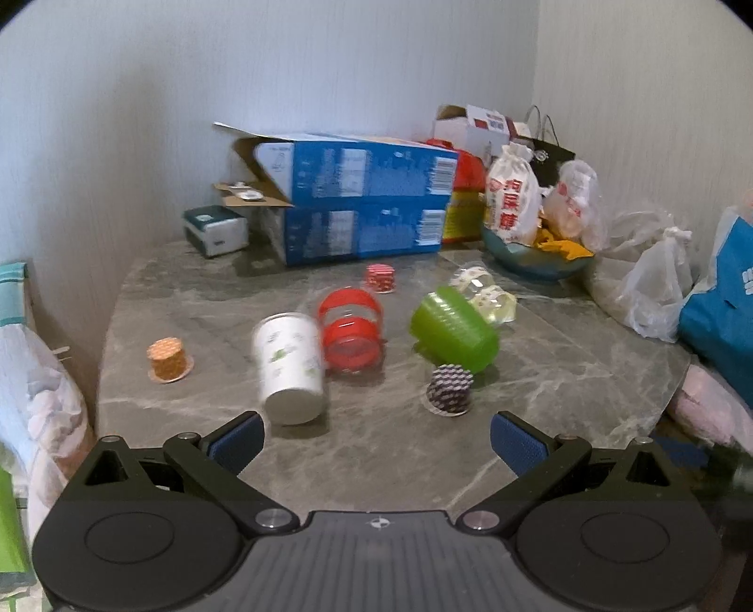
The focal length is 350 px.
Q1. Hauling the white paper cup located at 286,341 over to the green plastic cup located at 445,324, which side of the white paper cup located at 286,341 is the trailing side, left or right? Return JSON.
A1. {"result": "left"}

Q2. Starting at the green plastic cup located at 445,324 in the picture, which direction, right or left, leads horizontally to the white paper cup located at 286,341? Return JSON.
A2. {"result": "left"}

